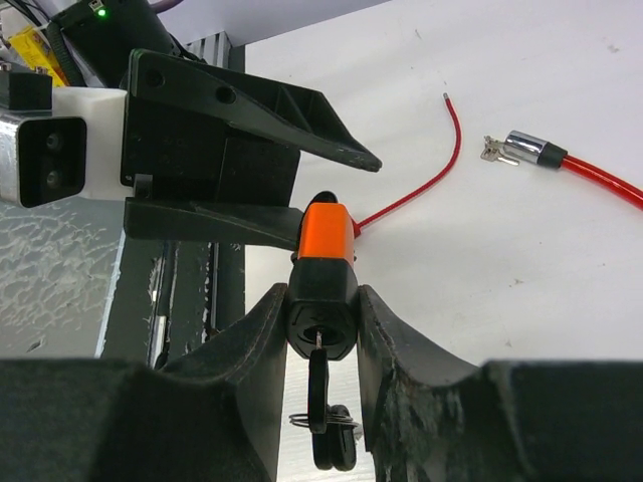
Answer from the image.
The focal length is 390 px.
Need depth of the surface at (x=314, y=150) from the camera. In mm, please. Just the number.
182

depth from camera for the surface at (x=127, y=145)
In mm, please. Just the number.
195

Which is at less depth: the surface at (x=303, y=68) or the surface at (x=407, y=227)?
surface at (x=407, y=227)

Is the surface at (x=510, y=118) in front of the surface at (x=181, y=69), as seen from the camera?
no

